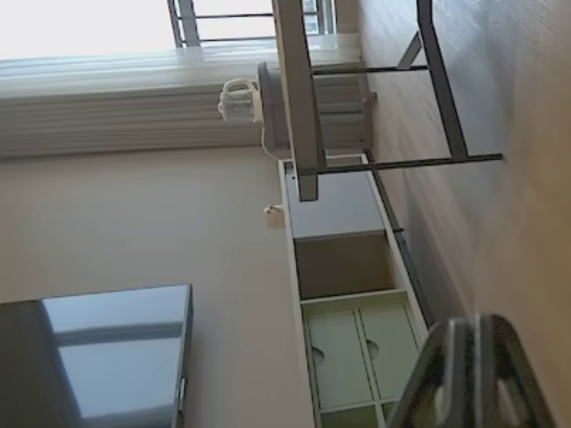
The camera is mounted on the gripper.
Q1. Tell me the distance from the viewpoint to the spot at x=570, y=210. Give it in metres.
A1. 1.138

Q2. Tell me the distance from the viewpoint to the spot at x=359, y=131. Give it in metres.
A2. 3.582

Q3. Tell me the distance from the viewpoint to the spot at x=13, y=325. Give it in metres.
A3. 2.374

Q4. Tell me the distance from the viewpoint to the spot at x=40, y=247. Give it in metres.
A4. 2.975

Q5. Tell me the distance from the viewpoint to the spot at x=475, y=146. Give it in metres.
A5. 1.721

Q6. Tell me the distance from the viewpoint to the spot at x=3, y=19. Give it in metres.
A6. 3.670

